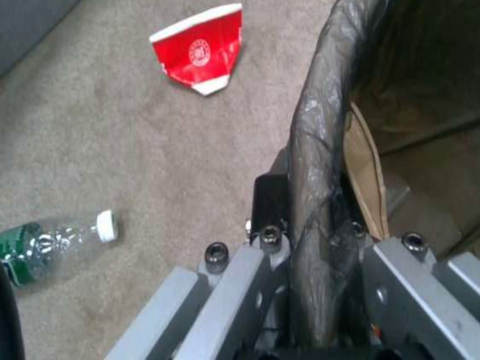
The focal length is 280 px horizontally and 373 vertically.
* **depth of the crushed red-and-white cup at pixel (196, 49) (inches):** 19.1
